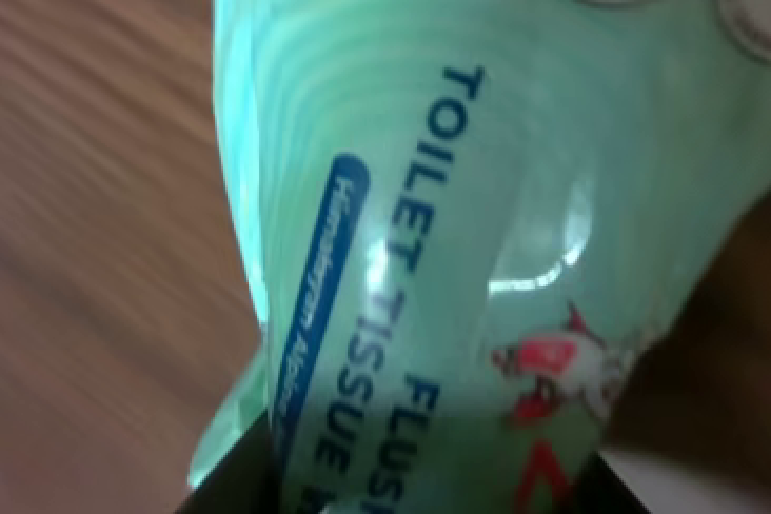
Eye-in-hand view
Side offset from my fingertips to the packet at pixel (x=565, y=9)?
Right by 1.5 cm

